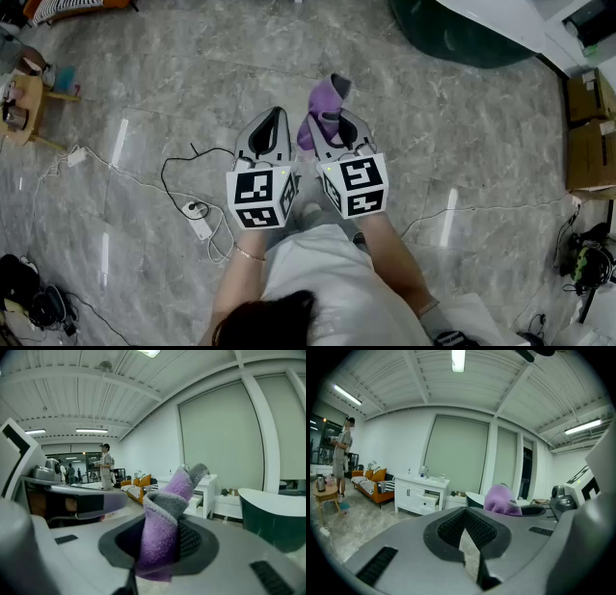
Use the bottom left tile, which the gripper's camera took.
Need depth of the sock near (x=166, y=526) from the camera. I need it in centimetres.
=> 7 cm
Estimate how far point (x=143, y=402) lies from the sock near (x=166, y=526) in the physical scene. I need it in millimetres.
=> 2921 mm
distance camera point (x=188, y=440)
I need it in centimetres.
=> 175 cm
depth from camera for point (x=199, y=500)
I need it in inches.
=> 39 in
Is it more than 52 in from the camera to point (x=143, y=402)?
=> Yes
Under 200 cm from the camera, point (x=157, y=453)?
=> No
